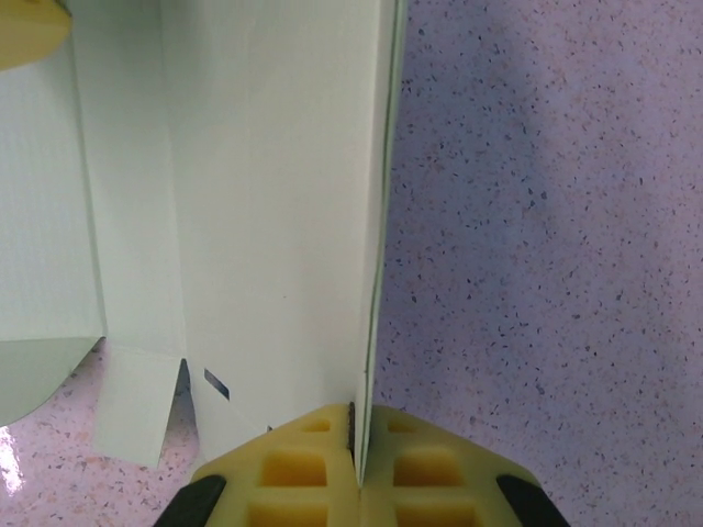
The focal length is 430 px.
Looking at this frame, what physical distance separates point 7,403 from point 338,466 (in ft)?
0.498

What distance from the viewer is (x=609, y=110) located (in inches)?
9.84

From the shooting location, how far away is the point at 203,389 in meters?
0.171

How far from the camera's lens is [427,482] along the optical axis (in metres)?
0.071

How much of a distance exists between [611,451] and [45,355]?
29.6 centimetres

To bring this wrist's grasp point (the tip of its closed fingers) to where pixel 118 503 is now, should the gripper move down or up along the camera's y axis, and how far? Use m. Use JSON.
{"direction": "down", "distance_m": 0.069}

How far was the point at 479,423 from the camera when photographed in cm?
23.1

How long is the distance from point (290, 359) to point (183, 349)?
87 mm

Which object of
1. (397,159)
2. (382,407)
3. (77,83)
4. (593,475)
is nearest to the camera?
(382,407)

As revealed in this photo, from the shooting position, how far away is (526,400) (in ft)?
0.780

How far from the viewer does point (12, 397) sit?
0.506ft

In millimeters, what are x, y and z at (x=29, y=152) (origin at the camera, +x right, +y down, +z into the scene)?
(-121, -43, 158)

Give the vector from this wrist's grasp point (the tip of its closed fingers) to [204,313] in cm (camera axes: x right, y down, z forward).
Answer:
(-5.6, -1.8, 6.5)

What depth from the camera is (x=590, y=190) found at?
0.247 meters

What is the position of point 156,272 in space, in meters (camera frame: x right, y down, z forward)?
(-0.079, 0.002, 0.172)

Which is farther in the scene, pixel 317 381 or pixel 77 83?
pixel 77 83

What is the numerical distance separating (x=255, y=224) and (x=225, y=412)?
7.8 centimetres

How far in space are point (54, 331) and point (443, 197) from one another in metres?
0.186

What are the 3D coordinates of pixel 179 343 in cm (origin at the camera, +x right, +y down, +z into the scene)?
(-7.3, 3.1, 17.9)

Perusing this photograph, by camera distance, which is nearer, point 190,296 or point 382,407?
point 382,407

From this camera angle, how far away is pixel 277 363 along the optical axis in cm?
11.9

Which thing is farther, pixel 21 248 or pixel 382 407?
pixel 21 248

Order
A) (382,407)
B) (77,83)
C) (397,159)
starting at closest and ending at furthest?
(382,407) → (77,83) → (397,159)

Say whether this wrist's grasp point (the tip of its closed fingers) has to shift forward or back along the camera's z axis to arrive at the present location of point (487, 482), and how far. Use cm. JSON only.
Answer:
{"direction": "back", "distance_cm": 3.3}

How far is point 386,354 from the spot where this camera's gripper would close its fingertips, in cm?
12.6

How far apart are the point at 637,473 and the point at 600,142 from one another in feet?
0.656

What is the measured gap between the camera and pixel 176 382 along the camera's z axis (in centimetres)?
17.8
